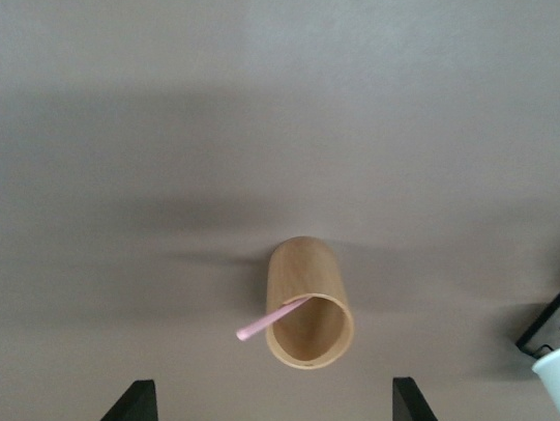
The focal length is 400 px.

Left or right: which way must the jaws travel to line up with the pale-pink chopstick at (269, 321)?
left

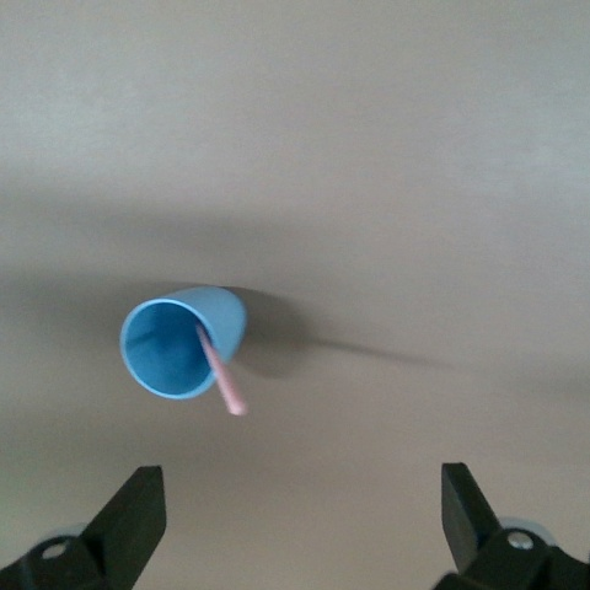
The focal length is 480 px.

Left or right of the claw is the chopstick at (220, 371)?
left

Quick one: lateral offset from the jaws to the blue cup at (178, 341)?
0.130 metres to the left

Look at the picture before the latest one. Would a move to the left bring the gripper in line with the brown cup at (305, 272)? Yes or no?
no

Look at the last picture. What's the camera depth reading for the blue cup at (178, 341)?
0.434 metres

